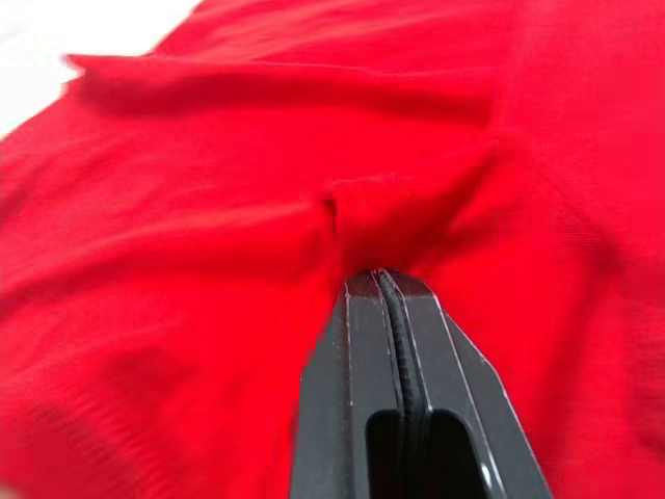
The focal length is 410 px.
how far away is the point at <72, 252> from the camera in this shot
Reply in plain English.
That's 12.8 cm.

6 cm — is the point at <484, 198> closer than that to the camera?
no

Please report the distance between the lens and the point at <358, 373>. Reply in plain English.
Somewhere near 6.1 cm.

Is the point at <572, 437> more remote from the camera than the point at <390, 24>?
no

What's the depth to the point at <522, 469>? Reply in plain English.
The depth is 5.1 cm.

